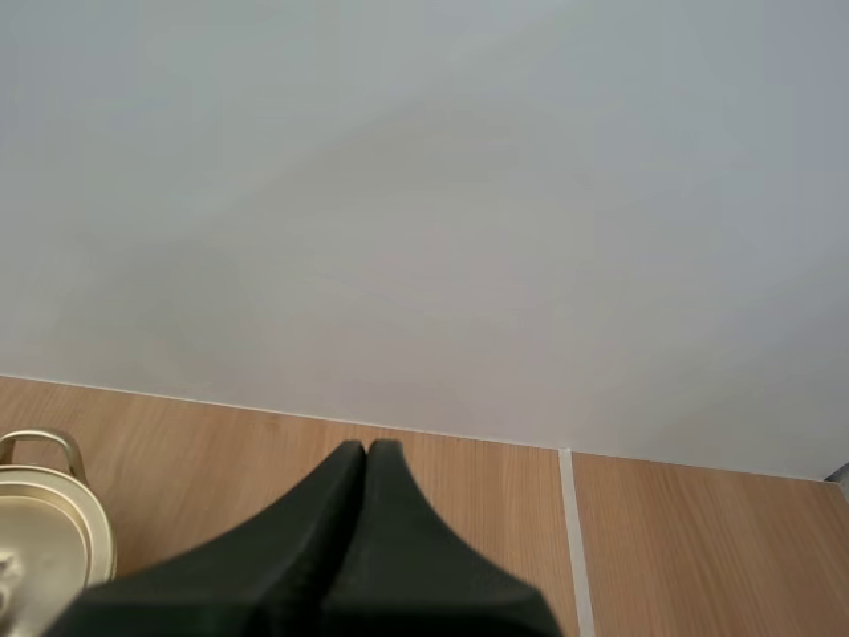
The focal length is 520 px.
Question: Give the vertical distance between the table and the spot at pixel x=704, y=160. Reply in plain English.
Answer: Its height is 29.9 centimetres.

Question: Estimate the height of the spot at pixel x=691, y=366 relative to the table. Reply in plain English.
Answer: Its height is 13.5 centimetres.

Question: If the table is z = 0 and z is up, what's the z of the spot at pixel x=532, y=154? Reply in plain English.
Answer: It's 29.0 centimetres up.

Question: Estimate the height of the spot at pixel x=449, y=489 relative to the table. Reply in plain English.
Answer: It's 0.0 centimetres up.

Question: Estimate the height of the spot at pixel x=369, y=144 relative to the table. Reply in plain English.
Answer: It's 28.2 centimetres up.

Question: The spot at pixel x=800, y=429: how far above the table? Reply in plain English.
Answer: Its height is 7.2 centimetres.

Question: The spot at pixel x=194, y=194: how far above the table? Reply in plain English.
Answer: It's 23.4 centimetres up.

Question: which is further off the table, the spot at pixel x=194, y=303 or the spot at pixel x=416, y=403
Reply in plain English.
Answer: The spot at pixel x=194, y=303 is higher.

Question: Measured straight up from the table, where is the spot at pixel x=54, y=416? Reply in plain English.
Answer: It's 0.0 centimetres up.

